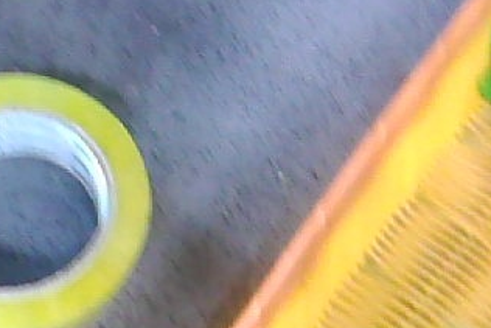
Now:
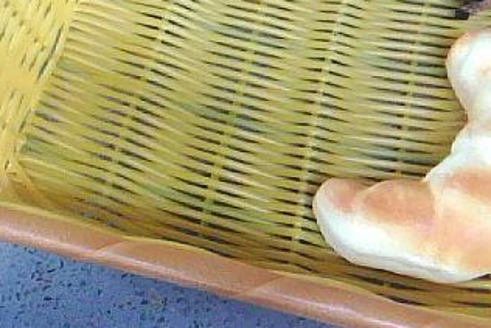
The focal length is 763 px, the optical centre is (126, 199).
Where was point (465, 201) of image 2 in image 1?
out of view
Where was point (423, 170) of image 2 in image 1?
out of view
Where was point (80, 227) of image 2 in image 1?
out of view
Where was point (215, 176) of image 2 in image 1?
out of view
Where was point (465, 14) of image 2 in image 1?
out of view
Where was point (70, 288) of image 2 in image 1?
out of view
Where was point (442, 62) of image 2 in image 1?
out of view
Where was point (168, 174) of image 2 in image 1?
out of view
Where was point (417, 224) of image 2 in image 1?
out of view
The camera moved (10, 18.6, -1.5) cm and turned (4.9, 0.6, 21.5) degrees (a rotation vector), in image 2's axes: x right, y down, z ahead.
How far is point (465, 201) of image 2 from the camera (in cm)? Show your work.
In image 1: out of view, so can't triangulate
Depth by eye ≈ 25.1 cm
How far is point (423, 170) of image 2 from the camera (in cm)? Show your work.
In image 1: out of view, so can't triangulate
Depth by eye ≈ 29.2 cm
